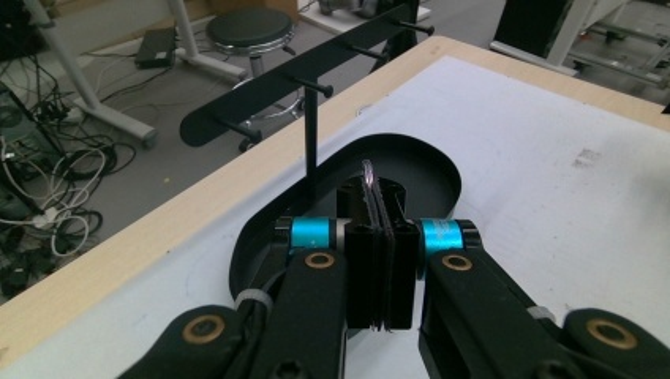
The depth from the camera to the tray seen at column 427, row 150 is 43.6 centimeters.
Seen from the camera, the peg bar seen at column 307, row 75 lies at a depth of 26.5 centimeters.
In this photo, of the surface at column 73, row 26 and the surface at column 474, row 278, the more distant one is the surface at column 73, row 26.
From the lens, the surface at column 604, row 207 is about 40.5 centimeters away.
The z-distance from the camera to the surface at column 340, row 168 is 43.8 centimeters.
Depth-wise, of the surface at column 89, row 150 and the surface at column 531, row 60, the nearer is the surface at column 89, row 150.
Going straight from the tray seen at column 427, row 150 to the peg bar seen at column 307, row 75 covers 22.5 centimeters.
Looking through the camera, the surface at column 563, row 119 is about 52.3 centimeters away.
